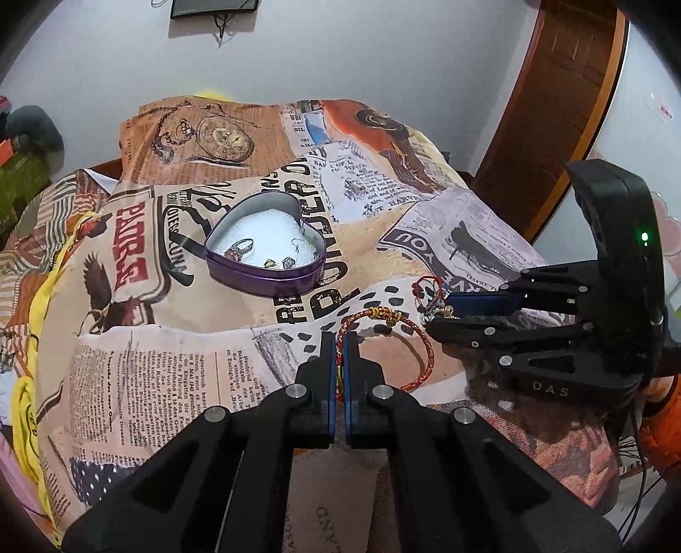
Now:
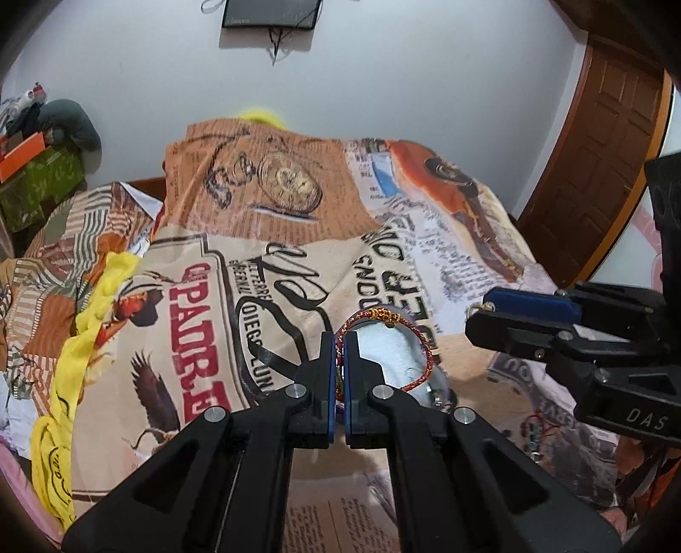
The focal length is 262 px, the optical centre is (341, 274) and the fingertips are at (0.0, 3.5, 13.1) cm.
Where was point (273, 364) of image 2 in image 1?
[185, 245]
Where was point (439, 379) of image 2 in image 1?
[328, 253]
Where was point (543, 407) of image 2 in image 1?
[448, 281]
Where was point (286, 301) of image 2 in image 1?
[203, 207]
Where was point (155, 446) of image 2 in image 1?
[93, 325]
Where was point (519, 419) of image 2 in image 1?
[410, 280]
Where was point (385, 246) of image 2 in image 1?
[293, 165]
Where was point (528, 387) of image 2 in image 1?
[425, 256]
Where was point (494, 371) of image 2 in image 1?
[385, 243]
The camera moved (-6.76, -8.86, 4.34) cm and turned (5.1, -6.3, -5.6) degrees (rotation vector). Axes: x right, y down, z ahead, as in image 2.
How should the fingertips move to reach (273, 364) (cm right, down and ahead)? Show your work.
Same point in image 1: (185, 245)
Lens distortion: too large to triangulate
Depth ≈ 18.5 cm
Right of the camera ≈ -5.1 cm
Down from the camera ≈ 6.8 cm
Offset = (right, down, depth) - fingertips = (-5.1, 6.8, 18.5) - (0.0, 3.5, 13.1) = (-5.1, 3.3, 5.4) cm
Would the fingertips close on that exact spot? no
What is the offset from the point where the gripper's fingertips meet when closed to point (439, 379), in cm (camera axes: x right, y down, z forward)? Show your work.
Same point in image 1: (328, 253)
Lens distortion: too large to triangulate
Depth ≈ 18.1 cm
Right of the camera ≈ 7.6 cm
Down from the camera ≈ 8.2 cm
Offset = (right, down, depth) - fingertips = (7.6, 8.2, 18.1) - (0.0, 3.5, 13.1) = (7.6, 4.7, 5.0) cm
Would the fingertips close on that exact spot? no
